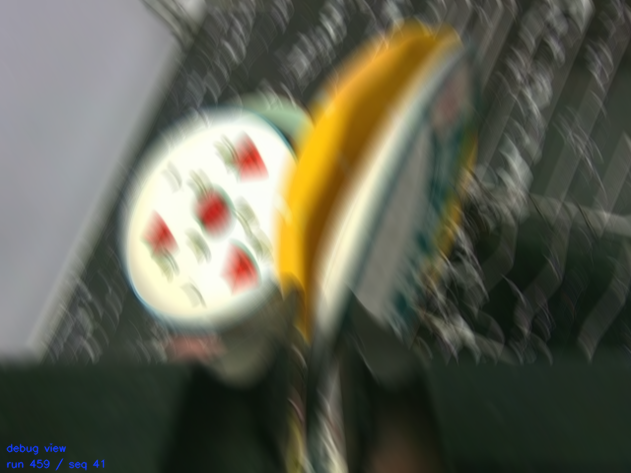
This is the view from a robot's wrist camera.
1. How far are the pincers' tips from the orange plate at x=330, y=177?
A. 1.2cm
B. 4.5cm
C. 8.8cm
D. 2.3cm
B
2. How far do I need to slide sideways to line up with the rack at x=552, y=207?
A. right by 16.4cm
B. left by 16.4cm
A
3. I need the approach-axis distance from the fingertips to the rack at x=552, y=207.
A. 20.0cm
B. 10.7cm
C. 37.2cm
B
